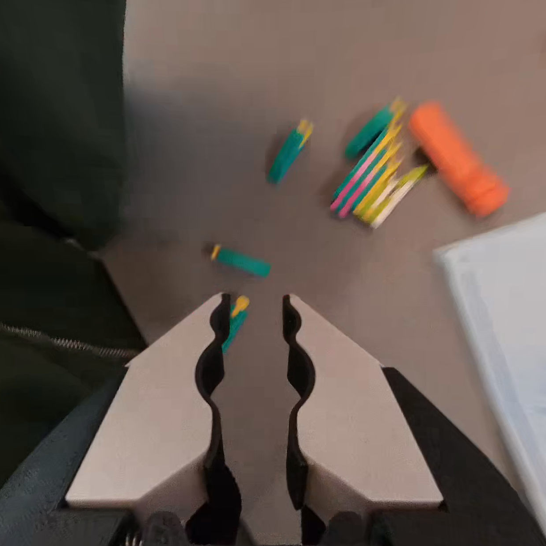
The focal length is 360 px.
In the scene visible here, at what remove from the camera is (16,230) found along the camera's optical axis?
207mm

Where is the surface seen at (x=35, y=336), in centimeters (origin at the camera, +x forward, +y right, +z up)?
(19.4, -13.5, -3.7)

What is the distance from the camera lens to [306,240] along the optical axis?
8.99 inches

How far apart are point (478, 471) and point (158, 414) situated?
0.219ft

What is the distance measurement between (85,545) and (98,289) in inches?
8.59

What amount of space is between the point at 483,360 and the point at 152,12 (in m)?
0.326

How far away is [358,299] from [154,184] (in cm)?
16.2

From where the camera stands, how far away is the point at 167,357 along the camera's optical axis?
0.313 ft

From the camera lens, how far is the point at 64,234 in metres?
0.250

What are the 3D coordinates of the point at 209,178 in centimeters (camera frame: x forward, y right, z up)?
(25.2, -4.3, 6.1)

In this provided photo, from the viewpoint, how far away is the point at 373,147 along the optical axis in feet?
0.736

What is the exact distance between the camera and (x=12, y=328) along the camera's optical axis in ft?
0.607

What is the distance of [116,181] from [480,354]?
0.798ft

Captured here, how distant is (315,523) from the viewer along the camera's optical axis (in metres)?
0.188

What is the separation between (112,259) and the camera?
255mm

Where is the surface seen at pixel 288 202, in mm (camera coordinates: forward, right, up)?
(237, 9, 42)

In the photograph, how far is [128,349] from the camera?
0.787 ft
